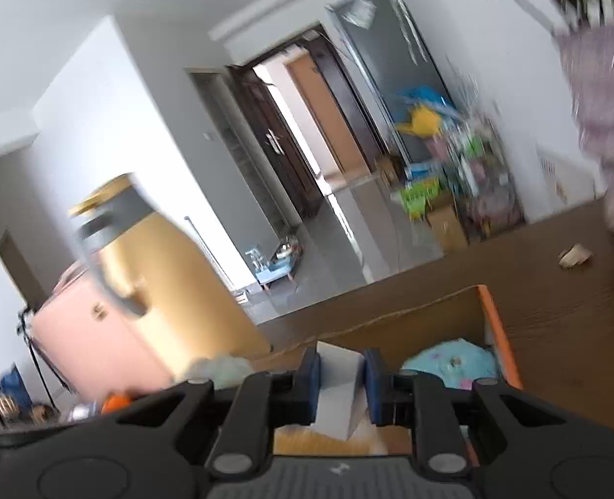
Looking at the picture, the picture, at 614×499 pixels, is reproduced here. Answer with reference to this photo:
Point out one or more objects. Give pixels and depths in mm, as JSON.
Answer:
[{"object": "box", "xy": [498, 323], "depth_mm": 228}, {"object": "jug", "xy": [179, 289], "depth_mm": 413}]

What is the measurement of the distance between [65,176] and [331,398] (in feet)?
12.348

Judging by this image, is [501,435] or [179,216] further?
[179,216]

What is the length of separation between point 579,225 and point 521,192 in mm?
1460

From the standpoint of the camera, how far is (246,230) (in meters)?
3.205

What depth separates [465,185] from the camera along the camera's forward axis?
1876 mm

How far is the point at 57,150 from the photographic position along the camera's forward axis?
2.850 m

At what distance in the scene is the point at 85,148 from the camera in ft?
9.140

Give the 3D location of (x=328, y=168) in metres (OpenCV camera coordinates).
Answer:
(0.288, -1.106, 4.936)

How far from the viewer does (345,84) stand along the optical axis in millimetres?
4224

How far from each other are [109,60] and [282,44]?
233.3 cm

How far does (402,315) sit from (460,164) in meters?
1.788

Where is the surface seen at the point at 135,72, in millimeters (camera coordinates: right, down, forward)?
(-1378, -1398, 2432)

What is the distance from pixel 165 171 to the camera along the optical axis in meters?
2.738

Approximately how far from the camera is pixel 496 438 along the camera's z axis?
6.4cm

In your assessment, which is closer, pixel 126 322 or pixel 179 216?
pixel 126 322

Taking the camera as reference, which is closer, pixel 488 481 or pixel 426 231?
pixel 488 481

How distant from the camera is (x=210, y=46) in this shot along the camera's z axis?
3849mm
